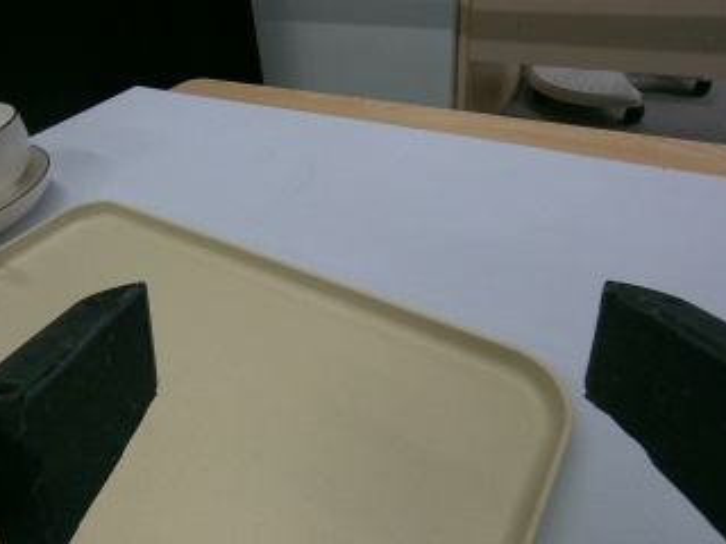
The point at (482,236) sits 33 cm from the camera.
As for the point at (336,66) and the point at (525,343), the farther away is the point at (336,66).
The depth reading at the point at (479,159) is 40 cm.
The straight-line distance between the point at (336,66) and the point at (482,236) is 134 cm.
